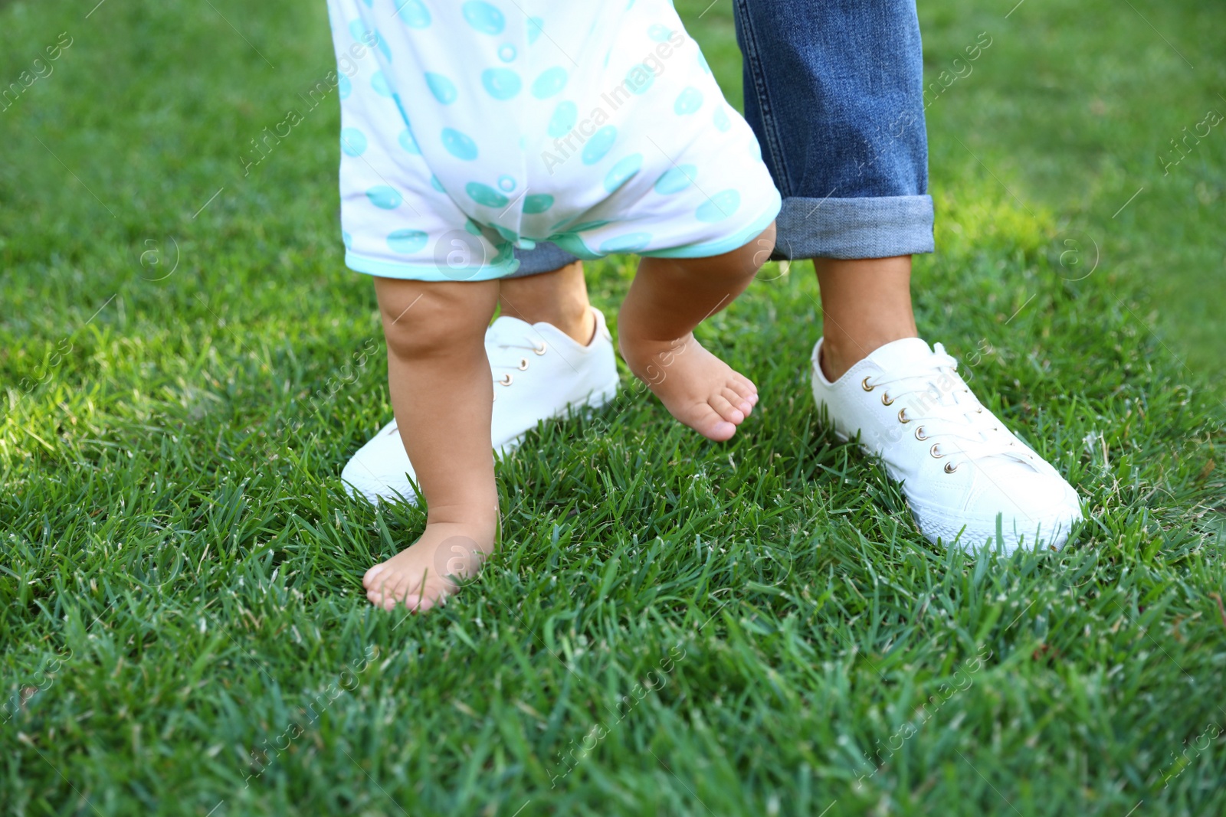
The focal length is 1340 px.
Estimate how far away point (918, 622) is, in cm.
92.8
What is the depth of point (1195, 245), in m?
1.62
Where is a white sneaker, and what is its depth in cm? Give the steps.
Location: (518, 397)
Edges: (346, 488), (611, 338)
Span in the image = sqrt((611 - 346)**2 + (488 - 338)**2) = 305 px
True span ~ 27.0 cm
Depth = focal length * true span / span in the image = 1340 * 27.0 / 305 = 118.6 cm
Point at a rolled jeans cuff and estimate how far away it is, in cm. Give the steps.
Location: (853, 227)
Edges: (778, 230), (932, 223)
Span in the image = sqrt((932 - 778)**2 + (230 - 223)**2) = 154 px
True span ~ 12.9 cm
Depth = focal length * true span / span in the image = 1340 * 12.9 / 154 = 112.2 cm
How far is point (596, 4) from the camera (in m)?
0.92
